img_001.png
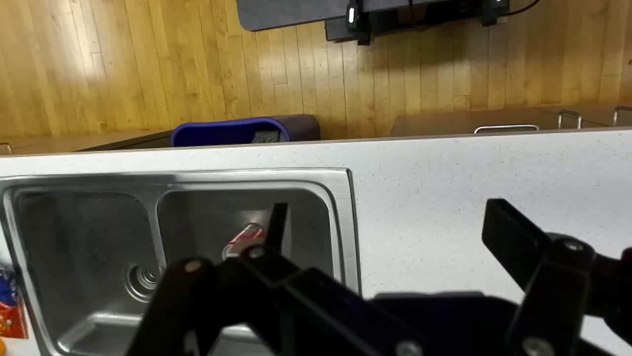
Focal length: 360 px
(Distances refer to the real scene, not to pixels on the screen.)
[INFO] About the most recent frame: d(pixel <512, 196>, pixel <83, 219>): 0.99 m
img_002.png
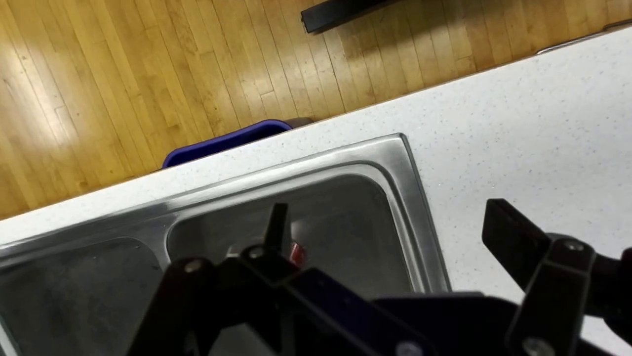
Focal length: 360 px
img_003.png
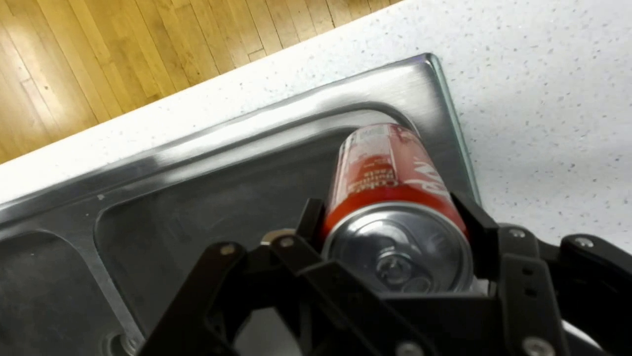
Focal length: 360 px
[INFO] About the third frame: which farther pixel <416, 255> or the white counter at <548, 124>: the white counter at <548, 124>
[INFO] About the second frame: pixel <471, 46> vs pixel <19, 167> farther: pixel <19, 167>
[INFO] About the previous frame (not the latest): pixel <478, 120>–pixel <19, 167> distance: 1.92 m
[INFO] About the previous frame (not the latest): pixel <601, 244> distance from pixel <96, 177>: 1.72 m
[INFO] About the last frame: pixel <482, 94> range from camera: 0.29 m
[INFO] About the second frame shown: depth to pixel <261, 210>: 0.66 m
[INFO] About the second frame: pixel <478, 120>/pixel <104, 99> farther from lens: pixel <104, 99>
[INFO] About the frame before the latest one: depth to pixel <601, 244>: 0.46 m
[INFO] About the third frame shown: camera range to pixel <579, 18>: 0.26 m
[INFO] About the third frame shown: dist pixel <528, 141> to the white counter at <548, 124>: 0.02 m
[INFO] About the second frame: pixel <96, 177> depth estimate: 1.56 m
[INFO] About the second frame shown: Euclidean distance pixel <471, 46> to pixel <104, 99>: 1.41 m
